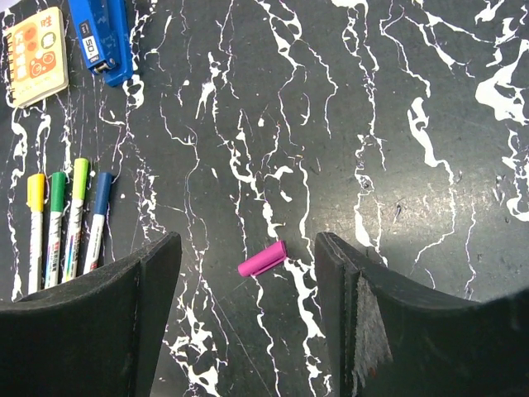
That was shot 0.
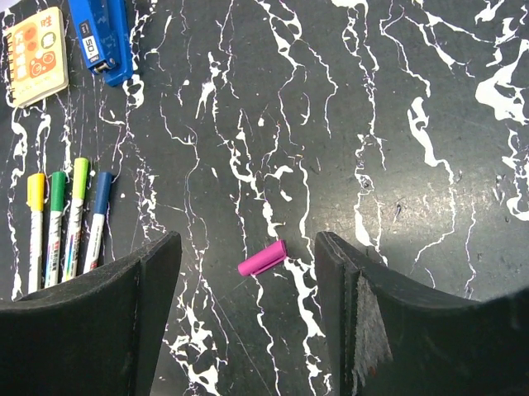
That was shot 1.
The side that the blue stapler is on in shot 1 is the left.
